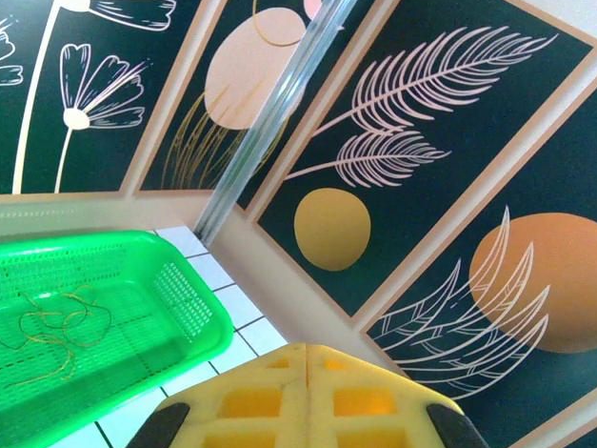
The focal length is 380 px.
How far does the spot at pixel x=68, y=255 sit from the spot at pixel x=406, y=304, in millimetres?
Around 591 millimetres
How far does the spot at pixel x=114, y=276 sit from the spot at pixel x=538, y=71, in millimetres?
Around 770 millimetres
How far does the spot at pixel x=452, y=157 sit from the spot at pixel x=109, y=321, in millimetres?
Around 636 millimetres
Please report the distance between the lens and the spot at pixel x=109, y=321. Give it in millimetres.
Around 588 millimetres
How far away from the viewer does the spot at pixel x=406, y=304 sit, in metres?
Around 0.733 metres
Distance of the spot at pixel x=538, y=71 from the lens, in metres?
Around 0.585 metres
